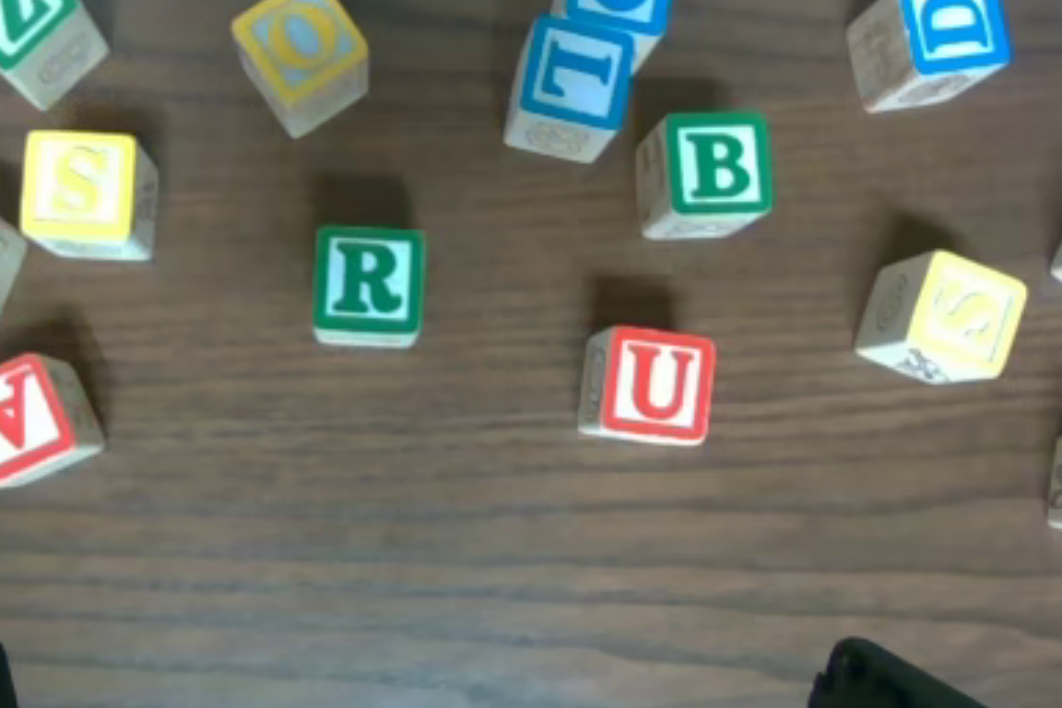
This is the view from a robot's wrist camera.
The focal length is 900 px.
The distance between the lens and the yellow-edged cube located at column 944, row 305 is 257 millimetres.
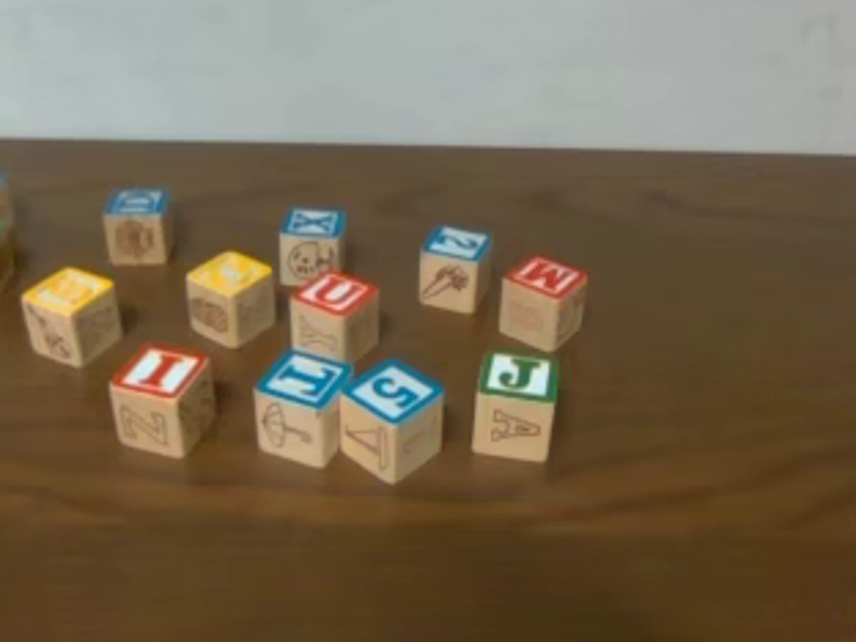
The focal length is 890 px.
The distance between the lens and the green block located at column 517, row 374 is 347 millimetres.
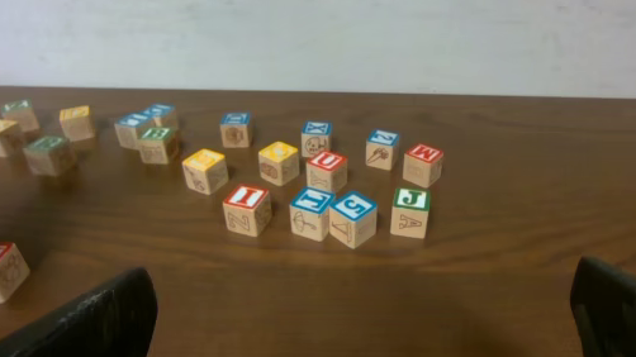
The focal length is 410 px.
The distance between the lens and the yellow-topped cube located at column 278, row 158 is 400 millimetres.
